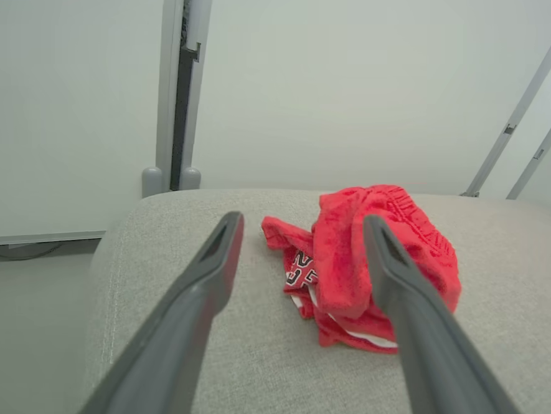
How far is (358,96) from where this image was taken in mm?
746

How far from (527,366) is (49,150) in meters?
0.767

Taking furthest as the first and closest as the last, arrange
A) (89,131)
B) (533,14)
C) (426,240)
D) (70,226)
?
(533,14)
(70,226)
(89,131)
(426,240)

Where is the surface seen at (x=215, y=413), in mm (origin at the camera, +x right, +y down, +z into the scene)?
(-37, 126, 188)

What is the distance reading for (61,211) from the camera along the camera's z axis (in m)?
0.659

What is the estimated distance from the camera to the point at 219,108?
25.88 inches

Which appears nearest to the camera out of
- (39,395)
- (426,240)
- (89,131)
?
(426,240)

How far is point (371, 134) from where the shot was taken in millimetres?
826

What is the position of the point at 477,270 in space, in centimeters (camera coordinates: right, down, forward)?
(25.3, 8.0, 35.6)

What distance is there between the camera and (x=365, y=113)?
782mm

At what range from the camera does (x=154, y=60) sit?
22.39 inches

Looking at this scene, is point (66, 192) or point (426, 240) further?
point (66, 192)

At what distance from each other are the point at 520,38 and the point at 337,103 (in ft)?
2.035

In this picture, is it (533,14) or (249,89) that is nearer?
(249,89)

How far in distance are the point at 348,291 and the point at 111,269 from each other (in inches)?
9.24

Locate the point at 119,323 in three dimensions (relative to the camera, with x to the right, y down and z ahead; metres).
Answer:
(-0.122, 0.092, 0.248)

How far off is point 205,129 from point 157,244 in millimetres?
410

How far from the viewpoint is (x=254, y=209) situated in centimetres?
39.5

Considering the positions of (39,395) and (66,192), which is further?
(66,192)

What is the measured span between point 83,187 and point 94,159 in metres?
0.068

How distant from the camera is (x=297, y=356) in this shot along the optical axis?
22.1 centimetres

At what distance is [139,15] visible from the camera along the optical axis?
524 millimetres

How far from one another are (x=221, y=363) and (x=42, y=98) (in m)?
0.567
